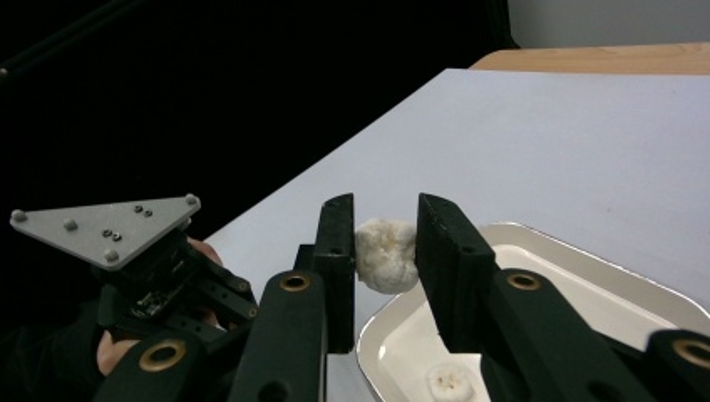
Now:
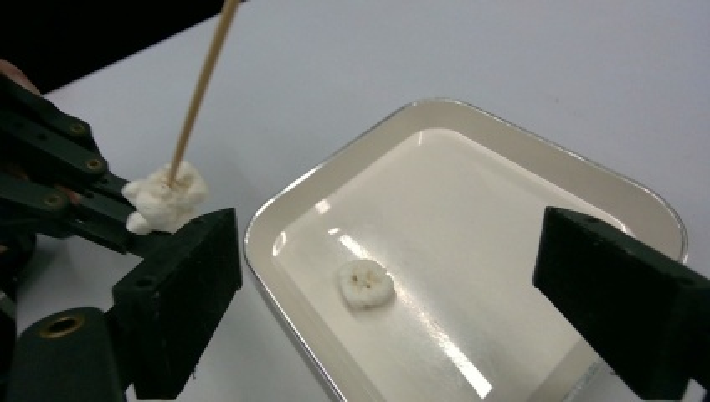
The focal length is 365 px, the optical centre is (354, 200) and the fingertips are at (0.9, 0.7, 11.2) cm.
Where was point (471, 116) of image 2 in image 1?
[528, 235]
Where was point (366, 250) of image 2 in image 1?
[448, 357]
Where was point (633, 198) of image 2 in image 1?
[677, 303]
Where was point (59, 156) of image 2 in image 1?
[234, 309]
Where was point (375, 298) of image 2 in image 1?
[457, 397]
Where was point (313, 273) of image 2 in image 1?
[409, 375]
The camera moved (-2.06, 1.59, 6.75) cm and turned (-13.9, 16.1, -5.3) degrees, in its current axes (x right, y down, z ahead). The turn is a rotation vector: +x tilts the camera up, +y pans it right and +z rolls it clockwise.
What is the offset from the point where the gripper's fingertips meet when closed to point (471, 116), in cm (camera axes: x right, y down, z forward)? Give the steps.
In image 1: (528, 235)
Lens distortion: small
Corrected for the turn = (528, 235) rotated by (13.9, -16.1, 5.3) degrees = (415, 156)
Shift in x = 415 - 471 = -56 px
Pixels from centre = 415 - 354 = 61 px
Depth = (focal length × move right - pixels from centre × move ahead) / shift = (365 × (-2.06) - 61 × 6.75) / (-56) = (-751.9 - 411.75) / (-56) = -1163.65 / (-56) = 20.8 cm
Right of the camera = (x - centre x) × depth / focal length = (471 - 354) × 20.8 / 365 = 6.7 cm
Down from the camera = (y - centre y) × depth / focal length = (116 - 200) × 20.8 / 365 = -4.8 cm
Offset = (right, down, depth) - fingertips = (6.7, -4.8, 20.8) - (0.9, 0.7, 11.2) = (5.8, -5.5, 9.6) cm
Between the fingers? no
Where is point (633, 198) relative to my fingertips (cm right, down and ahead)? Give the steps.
In image 1: (677, 303)
Lens distortion: small
Corrected for the turn = (677, 303) rotated by (13.9, -16.1, 5.3) degrees = (515, 221)
Shift in x = 515 - 633 = -118 px
Pixels from centre = 515 - 354 = 161 px
Depth = (focal length × move right - pixels from centre × move ahead) / shift = (365 × (-2.06) - 161 × 6.75) / (-118) = (-751.9 - 1086.75) / (-118) = -1838.65 / (-118) = 15.6 cm
Right of the camera ≈ 12.1 cm
Down from the camera ≈ -0.1 cm
Offset = (right, down, depth) - fingertips = (12.1, -0.1, 15.6) - (0.9, 0.7, 11.2) = (11.2, -0.8, 4.4) cm
Between the fingers? no
